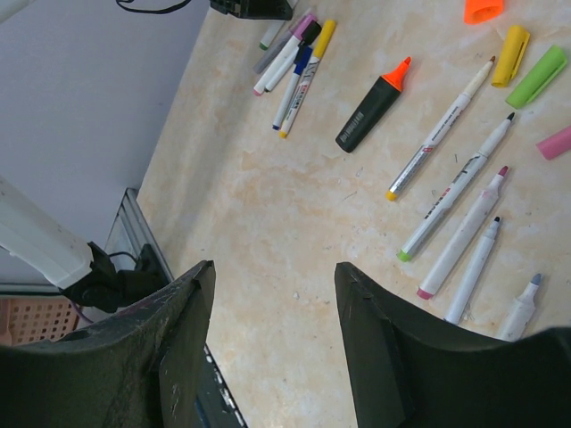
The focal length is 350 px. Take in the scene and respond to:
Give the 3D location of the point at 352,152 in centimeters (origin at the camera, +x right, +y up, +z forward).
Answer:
(6.8, 6.5, 35.0)

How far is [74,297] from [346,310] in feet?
1.640

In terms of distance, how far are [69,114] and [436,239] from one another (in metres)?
0.712

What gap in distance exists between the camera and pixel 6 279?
2.543 ft

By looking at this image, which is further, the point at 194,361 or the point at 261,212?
the point at 261,212

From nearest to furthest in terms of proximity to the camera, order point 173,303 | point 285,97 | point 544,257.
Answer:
point 173,303
point 544,257
point 285,97

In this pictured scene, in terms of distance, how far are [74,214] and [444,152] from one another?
0.790 meters

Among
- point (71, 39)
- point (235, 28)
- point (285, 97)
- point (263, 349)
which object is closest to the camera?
point (263, 349)

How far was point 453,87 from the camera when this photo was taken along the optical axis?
0.284 m

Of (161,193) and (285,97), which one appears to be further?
(161,193)

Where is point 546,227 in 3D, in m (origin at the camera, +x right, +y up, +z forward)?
(0.170, -0.007, 0.225)

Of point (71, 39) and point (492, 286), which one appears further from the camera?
point (71, 39)

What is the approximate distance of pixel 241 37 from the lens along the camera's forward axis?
1.793 ft

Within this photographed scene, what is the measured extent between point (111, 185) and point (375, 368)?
83.0 cm

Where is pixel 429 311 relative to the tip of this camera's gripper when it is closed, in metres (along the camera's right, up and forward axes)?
(0.116, -0.054, 0.121)

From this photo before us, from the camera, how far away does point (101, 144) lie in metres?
0.739

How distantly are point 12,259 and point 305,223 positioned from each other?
2.403 ft

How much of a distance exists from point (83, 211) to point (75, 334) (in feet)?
2.732

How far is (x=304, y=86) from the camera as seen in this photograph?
0.408 meters

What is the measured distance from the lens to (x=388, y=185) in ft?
1.033

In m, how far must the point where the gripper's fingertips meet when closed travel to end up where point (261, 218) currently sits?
0.292

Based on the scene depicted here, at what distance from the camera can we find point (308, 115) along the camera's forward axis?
0.406 m

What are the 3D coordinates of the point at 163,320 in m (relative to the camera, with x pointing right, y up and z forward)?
(-0.029, -0.025, 0.083)

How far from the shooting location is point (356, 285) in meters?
0.111

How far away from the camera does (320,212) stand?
1.211 feet

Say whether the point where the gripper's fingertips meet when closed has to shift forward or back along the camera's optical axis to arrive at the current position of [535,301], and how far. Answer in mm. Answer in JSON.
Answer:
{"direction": "forward", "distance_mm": 74}

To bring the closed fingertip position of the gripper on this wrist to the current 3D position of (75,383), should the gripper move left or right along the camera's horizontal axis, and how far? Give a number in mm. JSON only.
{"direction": "left", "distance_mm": 27}
